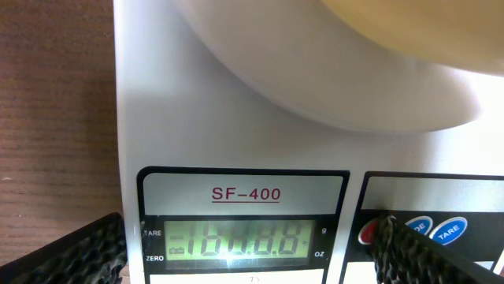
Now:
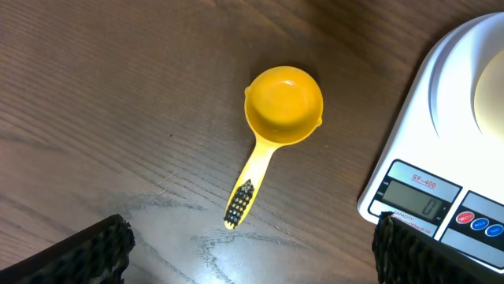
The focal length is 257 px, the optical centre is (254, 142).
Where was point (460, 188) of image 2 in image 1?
[344, 175]
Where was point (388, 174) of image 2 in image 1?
[147, 212]
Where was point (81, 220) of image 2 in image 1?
out of view
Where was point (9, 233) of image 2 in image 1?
out of view
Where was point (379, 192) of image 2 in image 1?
[150, 258]
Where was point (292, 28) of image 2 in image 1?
out of view
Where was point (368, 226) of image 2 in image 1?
out of view
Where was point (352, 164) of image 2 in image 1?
[97, 195]
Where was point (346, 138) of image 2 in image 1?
[49, 142]
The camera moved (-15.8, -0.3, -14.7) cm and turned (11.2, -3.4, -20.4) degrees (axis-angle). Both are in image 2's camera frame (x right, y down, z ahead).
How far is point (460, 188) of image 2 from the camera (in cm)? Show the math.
Same point in image 1: (344, 175)
Lens distortion: small
Corrected for the turn = (344, 175) rotated by (-11.2, 3.4, 20.4) degrees = (339, 264)
Shift in x = 339 - 460 = -121 px
Pixels from centre = 339 - 254 = 85 px
Depth = (focal length * move right - pixels from centre * move ahead) / shift = (257 * (-15.8) - 85 * (-14.7)) / (-121) = (-4060.6 - (-1249.5)) / (-121) = -2811.1 / (-121) = 23.2 cm
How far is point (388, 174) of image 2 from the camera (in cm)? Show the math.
Same point in image 1: (147, 212)
Lens distortion: small
Corrected for the turn = (147, 212) rotated by (-11.2, 3.4, 20.4) degrees = (131, 224)
Shift in x = 131 - 388 = -257 px
Pixels from centre = 131 - 254 = -123 px
Depth = (focal length * move right - pixels from centre * move ahead) / shift = (257 * (-15.8) - (-123) * (-14.7)) / (-257) = (-4060.6 - 1808.1) / (-257) = -5868.7 / (-257) = 22.8 cm
